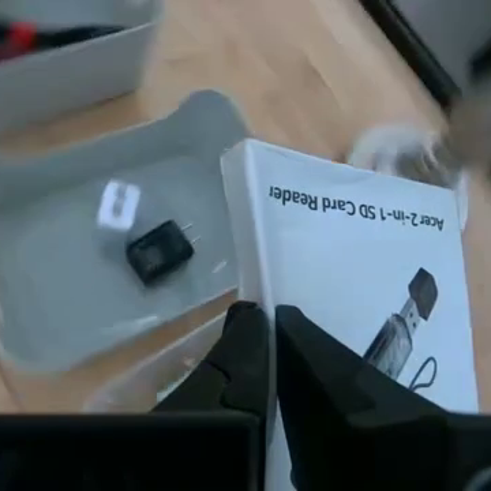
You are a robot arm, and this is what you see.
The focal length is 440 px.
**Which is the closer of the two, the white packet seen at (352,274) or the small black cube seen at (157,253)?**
white packet

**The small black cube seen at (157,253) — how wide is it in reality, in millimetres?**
46

